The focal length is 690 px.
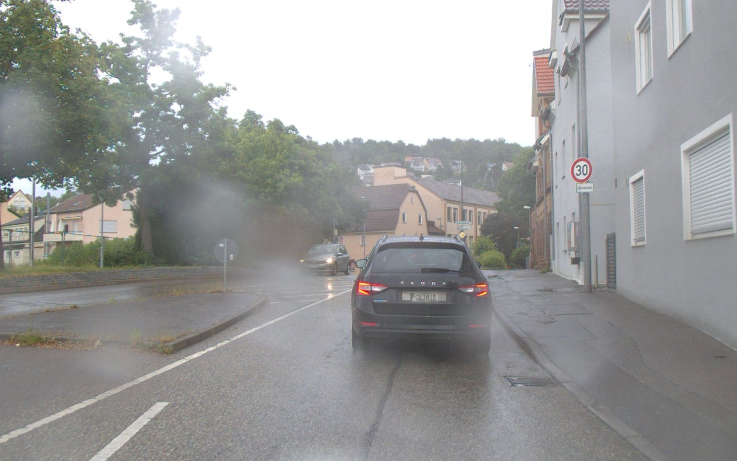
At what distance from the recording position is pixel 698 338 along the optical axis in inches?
345

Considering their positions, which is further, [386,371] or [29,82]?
[29,82]

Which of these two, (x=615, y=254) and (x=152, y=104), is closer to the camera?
(x=615, y=254)

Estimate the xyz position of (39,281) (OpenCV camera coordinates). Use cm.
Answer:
(-895, 132, 1883)

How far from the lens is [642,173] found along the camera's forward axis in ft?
43.9

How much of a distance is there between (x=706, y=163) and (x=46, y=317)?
9962 mm

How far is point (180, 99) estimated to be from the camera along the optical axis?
1055 inches

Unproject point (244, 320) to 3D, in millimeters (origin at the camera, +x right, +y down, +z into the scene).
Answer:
(-2111, 1458, 11800)

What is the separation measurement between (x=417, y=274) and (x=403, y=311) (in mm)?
430

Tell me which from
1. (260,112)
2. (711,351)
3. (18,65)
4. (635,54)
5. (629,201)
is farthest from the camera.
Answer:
(260,112)

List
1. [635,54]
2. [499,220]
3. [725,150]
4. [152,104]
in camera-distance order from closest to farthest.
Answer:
[725,150], [635,54], [152,104], [499,220]

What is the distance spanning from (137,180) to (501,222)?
173ft

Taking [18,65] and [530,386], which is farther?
[18,65]

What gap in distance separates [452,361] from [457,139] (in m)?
52.3

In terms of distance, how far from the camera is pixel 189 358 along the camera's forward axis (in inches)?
320

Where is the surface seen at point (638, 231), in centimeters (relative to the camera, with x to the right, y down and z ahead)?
(549, 1, 1409)

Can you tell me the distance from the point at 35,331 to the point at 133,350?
1.65 m

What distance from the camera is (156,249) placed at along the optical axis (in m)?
29.2

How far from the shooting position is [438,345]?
7633 millimetres

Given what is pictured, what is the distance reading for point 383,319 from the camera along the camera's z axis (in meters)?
7.74

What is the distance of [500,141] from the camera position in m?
17.1

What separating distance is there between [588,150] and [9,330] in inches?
639

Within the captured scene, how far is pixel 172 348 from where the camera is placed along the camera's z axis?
28.0 feet
